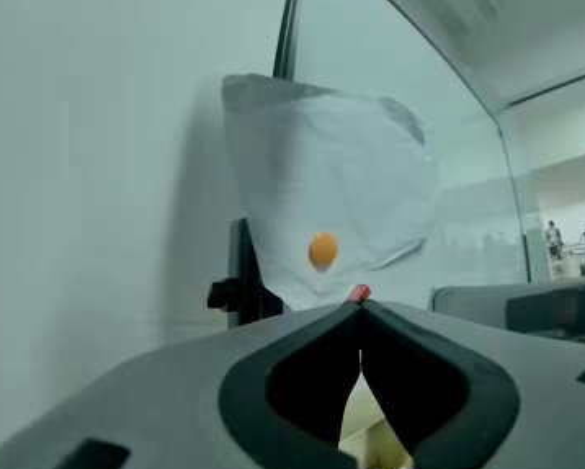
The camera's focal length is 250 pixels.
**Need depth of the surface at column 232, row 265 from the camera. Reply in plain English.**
Looking through the camera, the surface at column 232, row 265 is about 0.200 meters away.

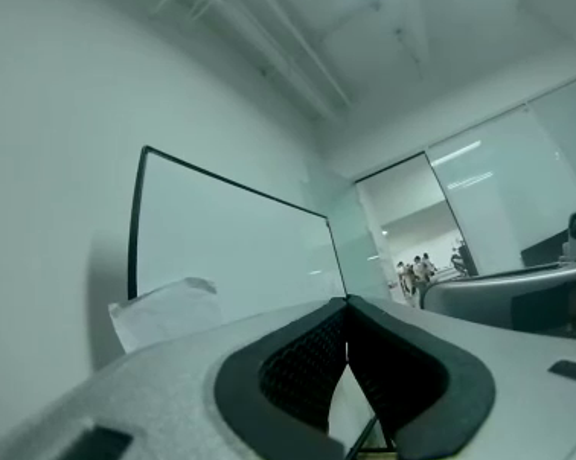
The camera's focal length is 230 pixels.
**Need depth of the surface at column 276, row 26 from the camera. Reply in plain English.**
Looking through the camera, the surface at column 276, row 26 is about 1.722 meters away.

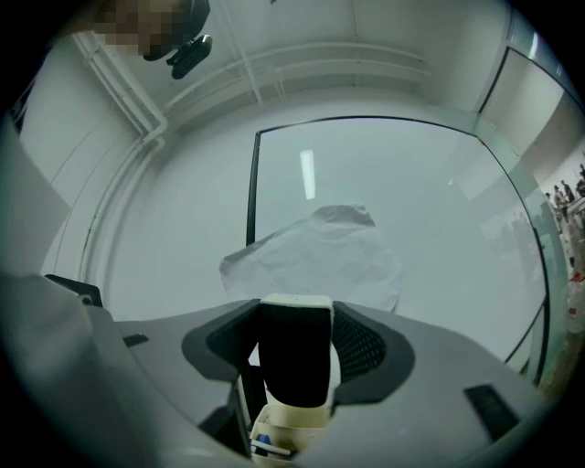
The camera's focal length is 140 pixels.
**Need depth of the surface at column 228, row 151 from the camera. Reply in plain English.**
Looking through the camera, the surface at column 228, row 151 is about 1.021 meters away.

